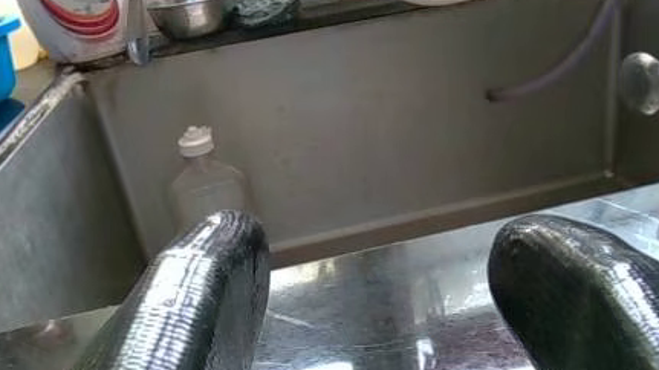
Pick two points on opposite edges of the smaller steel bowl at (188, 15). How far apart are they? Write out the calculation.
True size ≈ 7.0 cm
Edges: (156, 22), (233, 7)
Size in the image = √((233 − 156)² + (22 − 7)²) = 78 px
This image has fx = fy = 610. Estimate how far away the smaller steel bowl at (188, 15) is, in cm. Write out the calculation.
Distance = focal length × true size ÷ size in the image = 610 × 7.0 ÷ 78 = 54.7 cm
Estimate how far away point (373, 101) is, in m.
0.611
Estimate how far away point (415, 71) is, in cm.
60.8
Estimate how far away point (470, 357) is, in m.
0.139
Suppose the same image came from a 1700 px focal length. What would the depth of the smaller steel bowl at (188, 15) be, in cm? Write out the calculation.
Distance = focal length × true size ÷ size in the image = 1700 × 7.0 ÷ 78 = 152.6 cm
